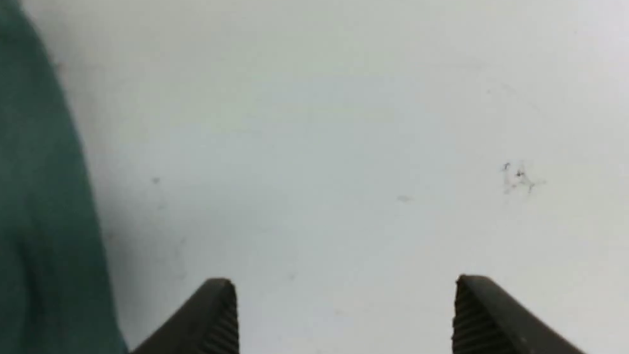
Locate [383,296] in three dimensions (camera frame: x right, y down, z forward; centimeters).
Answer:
(2.6, 4.5, 21.8)

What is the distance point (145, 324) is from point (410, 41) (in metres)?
0.147

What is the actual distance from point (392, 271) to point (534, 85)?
8.2 centimetres

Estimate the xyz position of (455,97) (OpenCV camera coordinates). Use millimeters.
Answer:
(47, -26, 192)

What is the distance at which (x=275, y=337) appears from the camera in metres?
0.227

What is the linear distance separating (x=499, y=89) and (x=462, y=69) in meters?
0.014

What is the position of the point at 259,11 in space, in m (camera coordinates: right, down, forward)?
(-0.018, -0.054, 0.188)

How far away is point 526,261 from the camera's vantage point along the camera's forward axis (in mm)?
208

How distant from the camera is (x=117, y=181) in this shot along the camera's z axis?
21.1 cm

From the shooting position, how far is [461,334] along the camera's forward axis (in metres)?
0.111

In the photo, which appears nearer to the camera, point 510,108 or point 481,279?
point 481,279

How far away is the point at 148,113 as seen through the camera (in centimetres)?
20.2

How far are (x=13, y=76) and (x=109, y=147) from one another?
0.038 metres

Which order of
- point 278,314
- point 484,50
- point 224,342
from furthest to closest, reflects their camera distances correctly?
1. point 278,314
2. point 484,50
3. point 224,342

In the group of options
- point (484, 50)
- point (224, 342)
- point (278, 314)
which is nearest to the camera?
point (224, 342)

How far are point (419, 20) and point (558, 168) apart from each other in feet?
0.229

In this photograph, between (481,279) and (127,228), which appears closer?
(481,279)

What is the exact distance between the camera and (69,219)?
0.204 meters

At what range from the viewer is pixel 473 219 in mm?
205

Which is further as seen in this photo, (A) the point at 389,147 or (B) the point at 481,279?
(A) the point at 389,147

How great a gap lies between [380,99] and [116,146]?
0.095 m

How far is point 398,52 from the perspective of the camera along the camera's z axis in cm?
18.8

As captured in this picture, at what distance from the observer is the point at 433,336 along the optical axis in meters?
0.221
